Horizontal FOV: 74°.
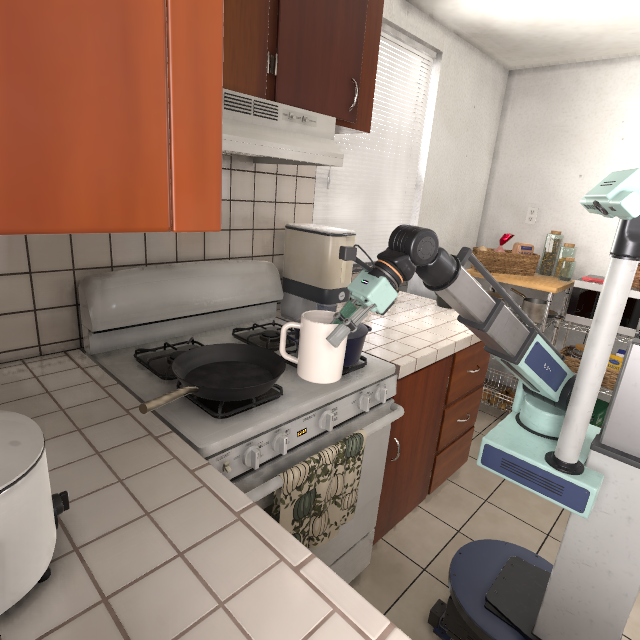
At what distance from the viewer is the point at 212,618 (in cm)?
56.2

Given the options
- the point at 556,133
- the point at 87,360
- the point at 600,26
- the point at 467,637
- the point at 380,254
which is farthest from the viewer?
the point at 556,133

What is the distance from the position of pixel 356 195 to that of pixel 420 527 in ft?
5.46

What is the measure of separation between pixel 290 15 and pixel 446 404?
1.61 metres

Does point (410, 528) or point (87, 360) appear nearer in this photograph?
point (87, 360)

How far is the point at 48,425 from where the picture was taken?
94.8 cm

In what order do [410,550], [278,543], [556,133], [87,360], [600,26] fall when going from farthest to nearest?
[556,133], [600,26], [410,550], [87,360], [278,543]

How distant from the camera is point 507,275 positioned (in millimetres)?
2813

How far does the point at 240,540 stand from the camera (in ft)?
2.26

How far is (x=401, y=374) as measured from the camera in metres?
1.46

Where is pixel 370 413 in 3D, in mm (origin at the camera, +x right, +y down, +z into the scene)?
(164, 305, 1376)

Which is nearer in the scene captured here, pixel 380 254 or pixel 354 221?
pixel 380 254

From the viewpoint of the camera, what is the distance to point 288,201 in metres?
1.83

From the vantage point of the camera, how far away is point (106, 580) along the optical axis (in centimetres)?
60.2

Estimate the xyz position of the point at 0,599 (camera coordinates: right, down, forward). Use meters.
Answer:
(-0.395, 0.346, 0.523)

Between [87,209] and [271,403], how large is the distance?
1.04 m

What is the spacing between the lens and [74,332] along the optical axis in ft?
4.39

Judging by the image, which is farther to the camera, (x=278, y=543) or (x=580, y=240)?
(x=580, y=240)

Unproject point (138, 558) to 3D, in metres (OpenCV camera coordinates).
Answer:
(-0.275, 0.362, 0.641)

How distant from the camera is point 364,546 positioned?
161.4 centimetres

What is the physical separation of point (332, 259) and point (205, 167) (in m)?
1.50

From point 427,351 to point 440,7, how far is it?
5.693 feet

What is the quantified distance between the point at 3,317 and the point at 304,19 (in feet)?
4.07
